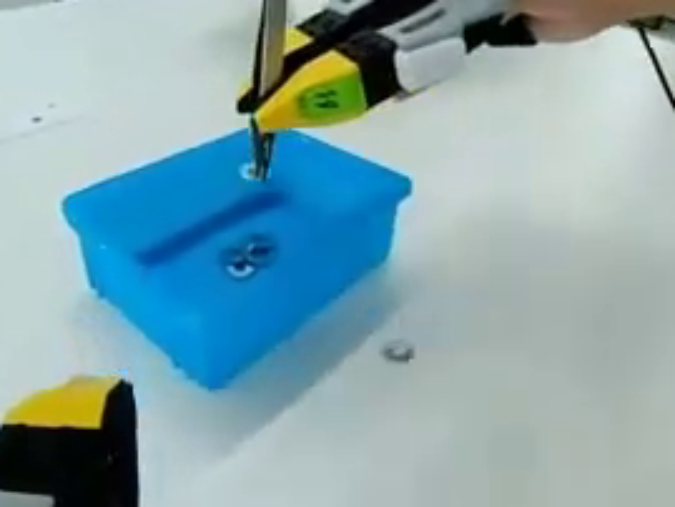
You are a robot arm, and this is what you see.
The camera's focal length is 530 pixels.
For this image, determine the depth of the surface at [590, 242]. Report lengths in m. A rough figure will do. 0.36 m
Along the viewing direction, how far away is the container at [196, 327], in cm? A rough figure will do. 21 cm
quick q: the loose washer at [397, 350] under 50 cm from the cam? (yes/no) Yes
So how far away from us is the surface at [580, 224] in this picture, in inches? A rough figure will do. 15 in
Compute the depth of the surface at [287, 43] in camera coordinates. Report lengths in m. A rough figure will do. 0.24 m
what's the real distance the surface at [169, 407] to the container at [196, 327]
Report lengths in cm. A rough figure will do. 5 cm
